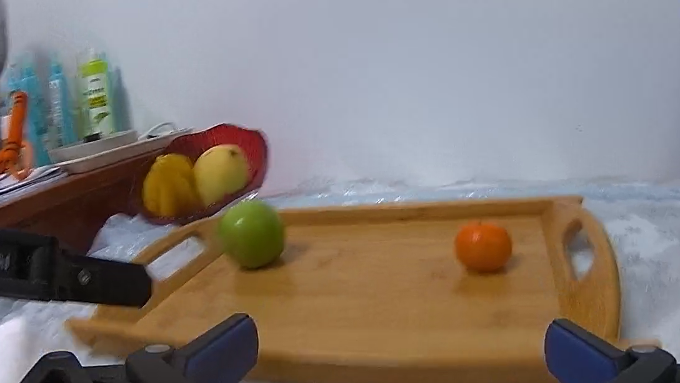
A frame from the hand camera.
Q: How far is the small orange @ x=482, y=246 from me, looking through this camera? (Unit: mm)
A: 325
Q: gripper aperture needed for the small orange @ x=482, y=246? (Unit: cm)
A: 4.2
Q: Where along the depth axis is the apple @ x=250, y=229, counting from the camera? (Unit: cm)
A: 37.0
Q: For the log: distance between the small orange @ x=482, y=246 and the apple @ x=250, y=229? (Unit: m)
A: 0.188
